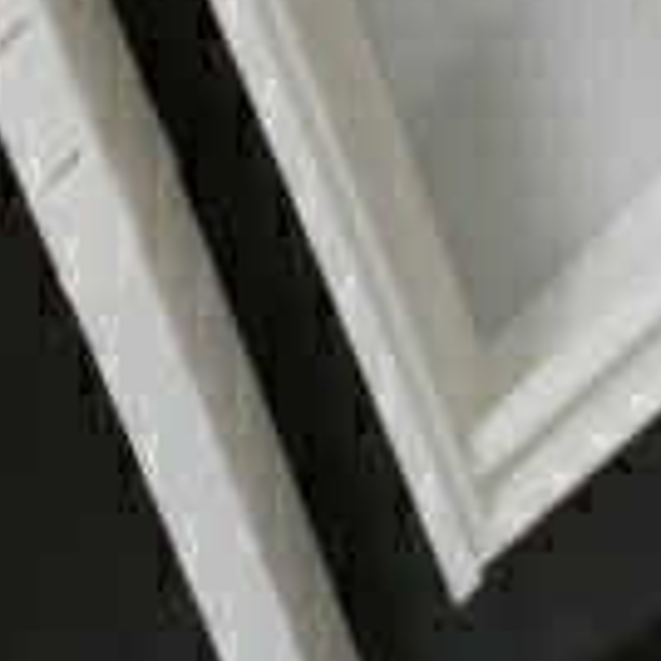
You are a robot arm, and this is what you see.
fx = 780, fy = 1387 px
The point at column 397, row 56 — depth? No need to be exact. Roughly 200 millimetres.
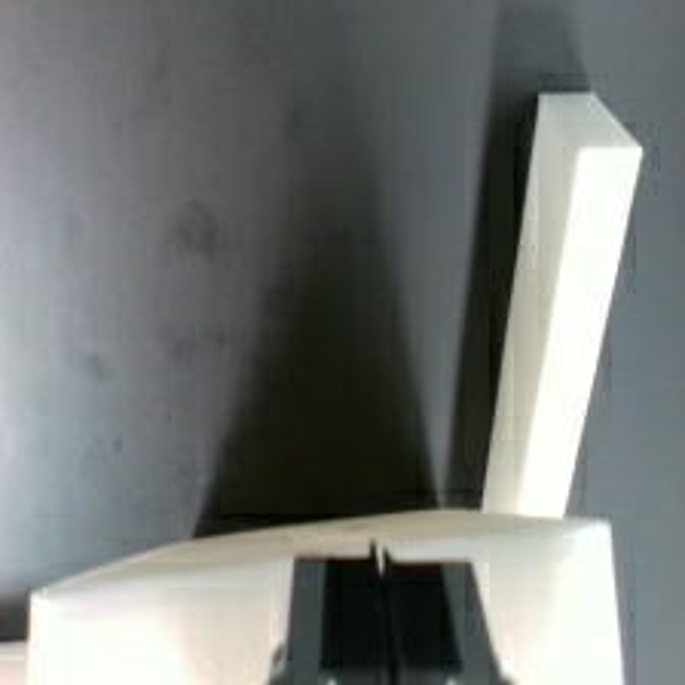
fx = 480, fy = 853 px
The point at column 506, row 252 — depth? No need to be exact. Roughly 195 millimetres.
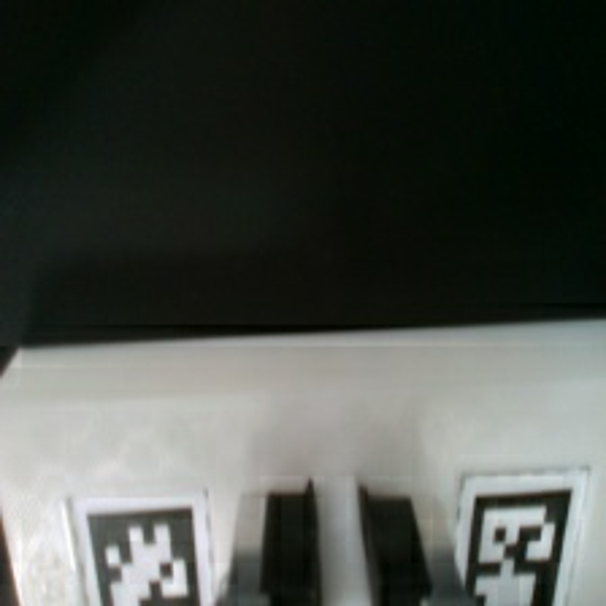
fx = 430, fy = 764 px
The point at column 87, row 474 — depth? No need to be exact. Roughly 69 millimetres.
